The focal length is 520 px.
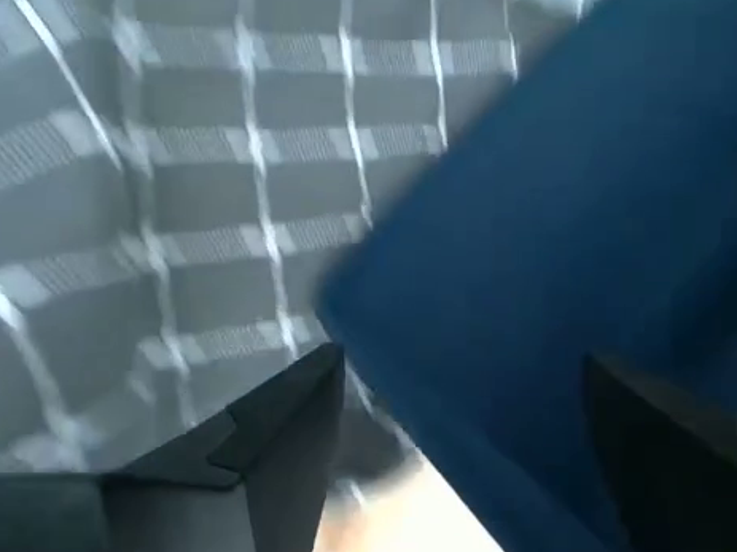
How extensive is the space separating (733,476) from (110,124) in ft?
0.60

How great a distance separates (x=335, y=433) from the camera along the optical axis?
0.10 meters

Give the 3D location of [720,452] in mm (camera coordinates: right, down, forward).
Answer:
(45, 22, 61)

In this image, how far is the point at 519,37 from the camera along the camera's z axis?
0.719ft

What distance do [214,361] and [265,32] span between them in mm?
120

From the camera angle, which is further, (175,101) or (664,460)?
(175,101)

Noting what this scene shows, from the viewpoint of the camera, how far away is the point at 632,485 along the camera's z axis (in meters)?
0.08

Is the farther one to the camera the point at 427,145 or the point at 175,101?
the point at 427,145

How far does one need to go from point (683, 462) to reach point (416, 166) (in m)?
0.16

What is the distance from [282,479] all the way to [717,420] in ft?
0.20

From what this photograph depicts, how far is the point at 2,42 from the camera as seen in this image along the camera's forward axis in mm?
155

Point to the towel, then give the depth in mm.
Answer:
(147, 198), 180 mm

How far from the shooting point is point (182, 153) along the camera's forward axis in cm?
18.1

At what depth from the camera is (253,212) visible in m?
0.20

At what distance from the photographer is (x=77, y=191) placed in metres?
0.17

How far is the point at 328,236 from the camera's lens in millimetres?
208

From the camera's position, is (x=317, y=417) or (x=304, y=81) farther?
(x=304, y=81)

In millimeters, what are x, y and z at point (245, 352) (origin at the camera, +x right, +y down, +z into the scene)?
(-47, 30, 205)
